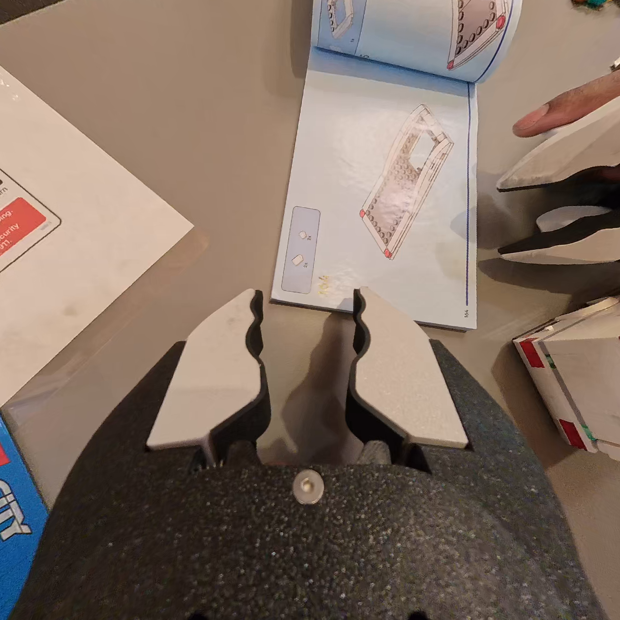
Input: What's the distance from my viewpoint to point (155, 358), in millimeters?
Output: 140 mm
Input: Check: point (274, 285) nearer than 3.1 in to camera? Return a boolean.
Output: False
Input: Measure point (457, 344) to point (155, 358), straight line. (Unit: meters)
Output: 0.18 m
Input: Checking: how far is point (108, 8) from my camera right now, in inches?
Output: 7 in
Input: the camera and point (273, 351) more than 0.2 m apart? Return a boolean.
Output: False
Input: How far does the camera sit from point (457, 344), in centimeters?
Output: 16 cm
